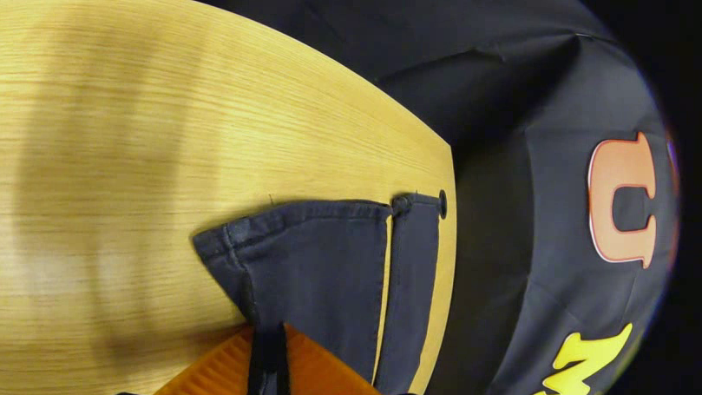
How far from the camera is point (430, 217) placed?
36.0cm

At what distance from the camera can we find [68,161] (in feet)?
0.20

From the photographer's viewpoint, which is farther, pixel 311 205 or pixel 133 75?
pixel 311 205

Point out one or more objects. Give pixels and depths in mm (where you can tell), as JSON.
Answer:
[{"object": "black cloth wall", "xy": [416, 16]}, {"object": "light wooden table", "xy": [68, 163], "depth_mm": 62}]

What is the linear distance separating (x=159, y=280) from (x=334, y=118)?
0.17 meters

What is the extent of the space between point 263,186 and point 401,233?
0.569 feet

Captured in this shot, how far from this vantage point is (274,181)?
0.15 meters

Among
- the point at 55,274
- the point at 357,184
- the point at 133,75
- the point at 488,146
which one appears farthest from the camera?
the point at 488,146

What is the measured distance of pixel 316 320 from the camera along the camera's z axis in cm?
16.6

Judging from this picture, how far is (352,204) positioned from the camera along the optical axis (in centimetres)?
20.5

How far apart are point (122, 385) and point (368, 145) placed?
261 mm

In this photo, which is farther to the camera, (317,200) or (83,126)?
(317,200)

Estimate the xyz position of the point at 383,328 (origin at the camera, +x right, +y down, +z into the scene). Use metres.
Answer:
(0.042, 0.151, 0.259)

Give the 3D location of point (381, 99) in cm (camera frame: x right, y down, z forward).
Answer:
(3.9, -12.1, 28.9)

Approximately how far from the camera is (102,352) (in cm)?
6.1

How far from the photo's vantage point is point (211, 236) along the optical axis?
0.11m

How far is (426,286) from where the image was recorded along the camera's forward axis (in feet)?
1.17

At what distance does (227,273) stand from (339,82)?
0.19 metres
